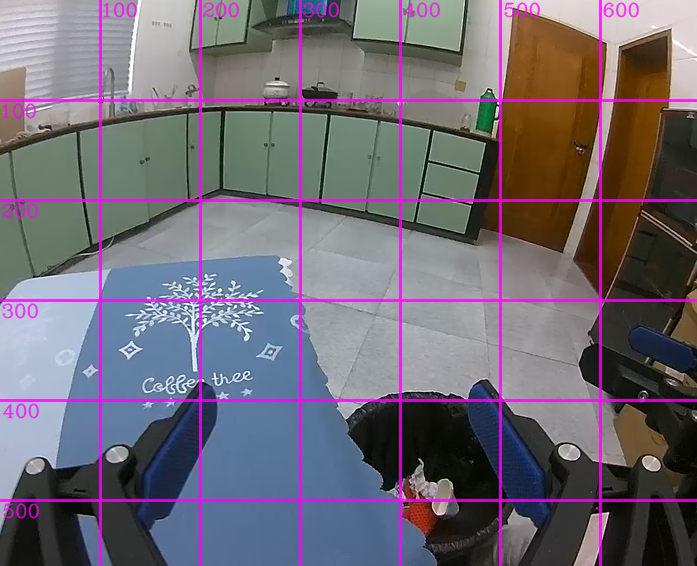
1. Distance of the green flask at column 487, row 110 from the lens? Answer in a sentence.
It's 1.9 meters away.
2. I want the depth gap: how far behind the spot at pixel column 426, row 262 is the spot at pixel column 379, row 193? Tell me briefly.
Something like 0.4 meters.
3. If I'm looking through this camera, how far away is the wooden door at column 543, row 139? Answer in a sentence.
It's about 2.2 meters away.
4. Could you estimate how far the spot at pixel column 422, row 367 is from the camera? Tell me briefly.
Estimated at 1.1 meters.
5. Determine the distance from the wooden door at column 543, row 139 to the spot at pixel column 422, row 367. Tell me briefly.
Estimated: 2.3 meters.
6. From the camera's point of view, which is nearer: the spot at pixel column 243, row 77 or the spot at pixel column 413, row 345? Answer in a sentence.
The spot at pixel column 413, row 345 is closer.
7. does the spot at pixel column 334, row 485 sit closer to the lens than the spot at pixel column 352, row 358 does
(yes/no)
Yes
